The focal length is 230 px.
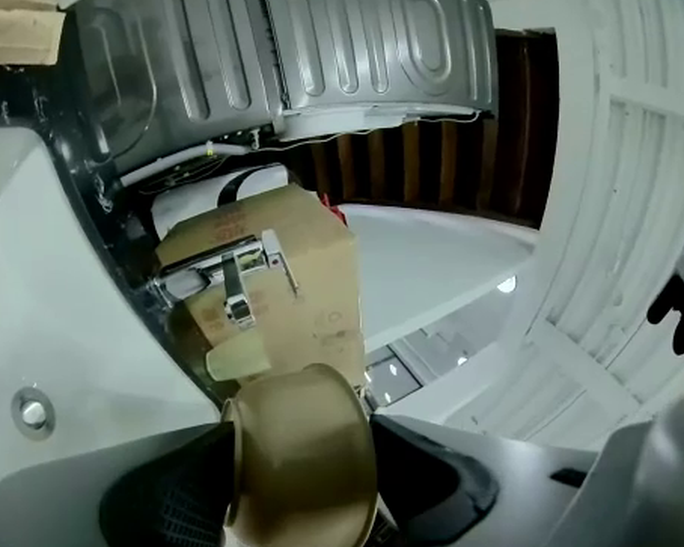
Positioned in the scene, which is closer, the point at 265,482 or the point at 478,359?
the point at 265,482

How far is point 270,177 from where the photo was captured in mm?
1191

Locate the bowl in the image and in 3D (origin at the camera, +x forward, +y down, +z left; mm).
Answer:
[297, 467], at (78, 85, 17)

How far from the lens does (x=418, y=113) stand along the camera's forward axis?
734mm

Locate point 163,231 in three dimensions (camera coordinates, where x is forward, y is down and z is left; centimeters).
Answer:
(91.0, -23.1, 85.3)

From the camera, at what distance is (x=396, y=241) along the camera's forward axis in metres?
1.655

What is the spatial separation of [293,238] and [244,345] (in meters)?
0.215

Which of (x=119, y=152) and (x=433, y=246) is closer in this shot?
(x=119, y=152)

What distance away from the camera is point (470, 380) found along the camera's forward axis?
1564 mm

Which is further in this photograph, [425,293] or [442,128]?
[442,128]

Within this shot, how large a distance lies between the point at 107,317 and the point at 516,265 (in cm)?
175.2

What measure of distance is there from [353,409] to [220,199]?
119.8 centimetres

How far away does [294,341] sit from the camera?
1.569 ft

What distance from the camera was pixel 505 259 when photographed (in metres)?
1.357

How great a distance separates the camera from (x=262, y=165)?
4.537 feet

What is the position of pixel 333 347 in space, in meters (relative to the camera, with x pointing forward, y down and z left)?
(0.540, 0.181, 0.018)

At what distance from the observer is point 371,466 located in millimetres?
86

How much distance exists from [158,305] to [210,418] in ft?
0.691
